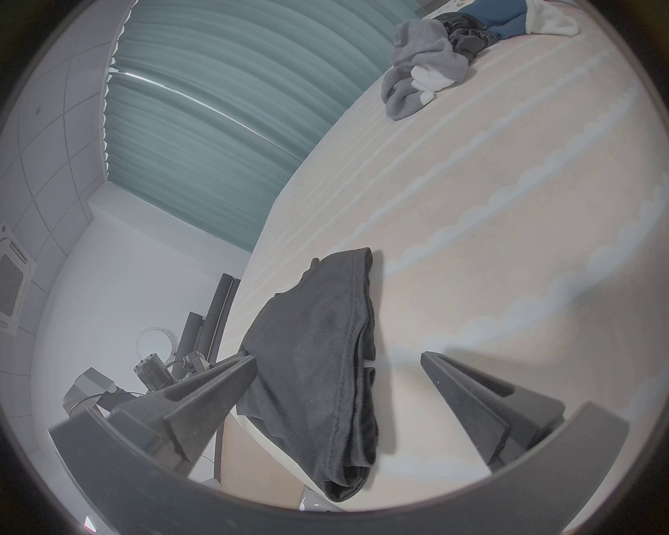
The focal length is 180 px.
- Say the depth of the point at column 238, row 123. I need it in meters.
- The depth is 1.139 meters.
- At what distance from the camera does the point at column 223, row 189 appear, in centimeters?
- It's roughly 166.6 centimeters from the lens.
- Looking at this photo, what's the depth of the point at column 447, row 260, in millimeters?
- The camera is 117 millimeters from the point at column 447, row 260.
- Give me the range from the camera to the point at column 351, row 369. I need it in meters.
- Approximately 0.116 meters.
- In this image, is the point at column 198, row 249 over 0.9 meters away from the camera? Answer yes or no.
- yes
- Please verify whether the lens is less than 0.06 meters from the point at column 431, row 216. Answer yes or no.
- no
